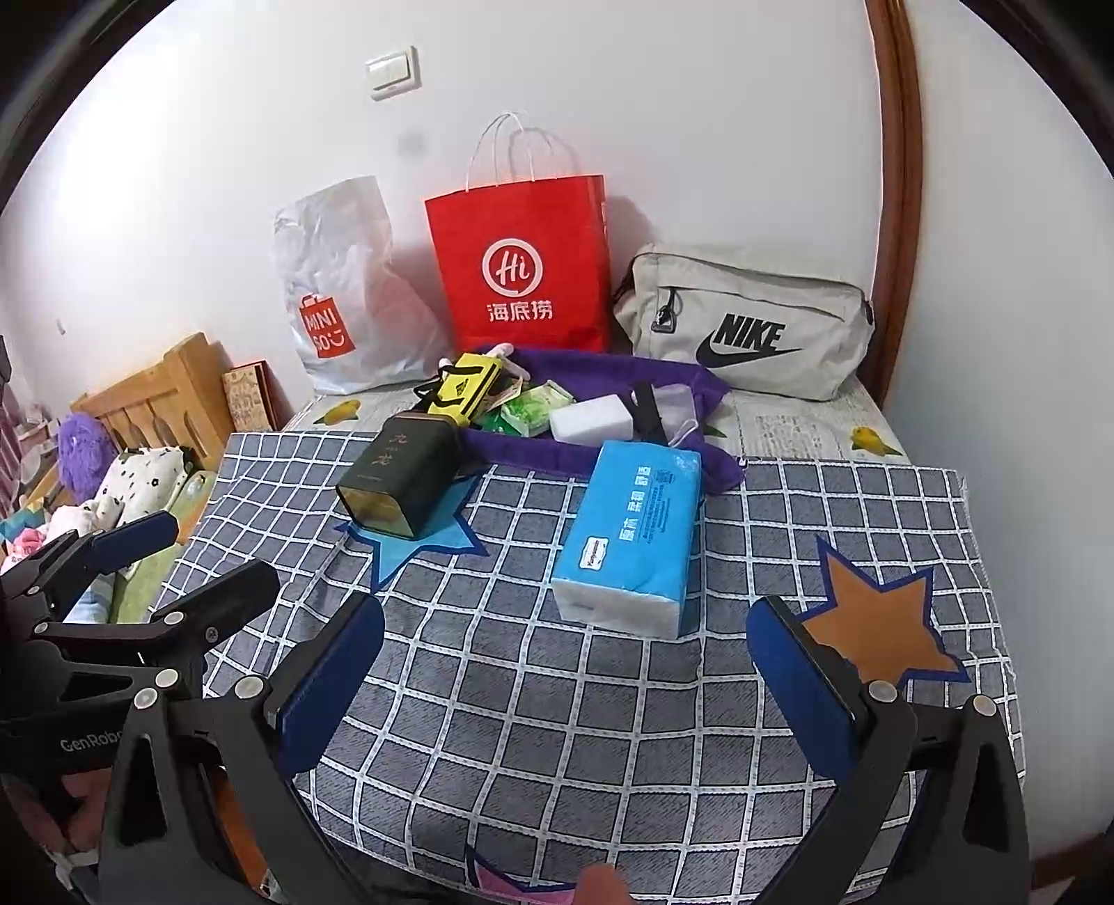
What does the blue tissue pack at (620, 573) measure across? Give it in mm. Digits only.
86
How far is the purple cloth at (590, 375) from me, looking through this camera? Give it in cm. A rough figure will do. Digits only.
57
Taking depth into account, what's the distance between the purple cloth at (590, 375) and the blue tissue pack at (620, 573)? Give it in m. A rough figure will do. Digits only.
0.36
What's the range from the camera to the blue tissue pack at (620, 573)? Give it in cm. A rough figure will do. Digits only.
27
